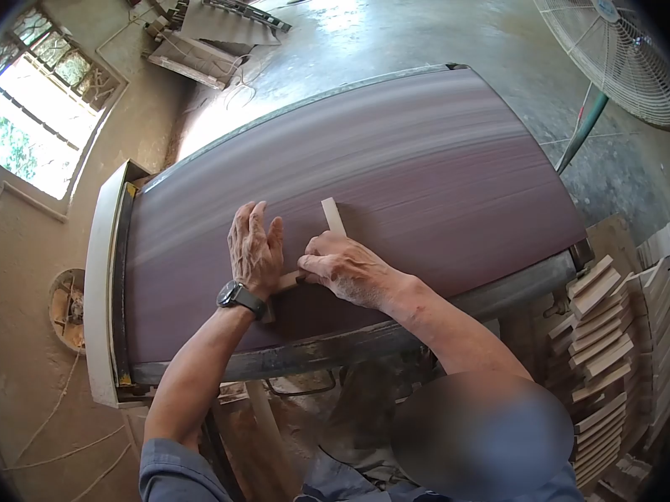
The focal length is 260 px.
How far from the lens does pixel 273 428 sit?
861mm

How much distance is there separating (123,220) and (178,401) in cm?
59.1

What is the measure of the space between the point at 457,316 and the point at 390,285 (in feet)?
0.28

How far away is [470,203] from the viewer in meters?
0.36

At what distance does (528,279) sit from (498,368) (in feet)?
0.58

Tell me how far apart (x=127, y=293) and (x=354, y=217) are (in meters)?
0.56

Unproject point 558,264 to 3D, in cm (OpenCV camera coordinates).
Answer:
(35.9, 2.0, 29.5)

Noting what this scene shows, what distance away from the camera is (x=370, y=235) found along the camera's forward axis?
0.38 metres

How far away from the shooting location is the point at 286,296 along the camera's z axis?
0.37 m

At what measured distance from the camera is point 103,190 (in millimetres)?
595

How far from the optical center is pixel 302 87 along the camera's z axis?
1.79 meters

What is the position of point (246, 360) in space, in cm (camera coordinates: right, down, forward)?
(-14.0, 17.3, 36.3)

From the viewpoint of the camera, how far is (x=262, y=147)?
47.2 centimetres

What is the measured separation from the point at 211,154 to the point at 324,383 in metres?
1.00

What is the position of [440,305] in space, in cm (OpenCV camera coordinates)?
(11.9, 6.1, 26.7)

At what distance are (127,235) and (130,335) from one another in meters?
0.28

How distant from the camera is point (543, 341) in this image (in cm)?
37.6

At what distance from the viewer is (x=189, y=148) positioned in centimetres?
190.2
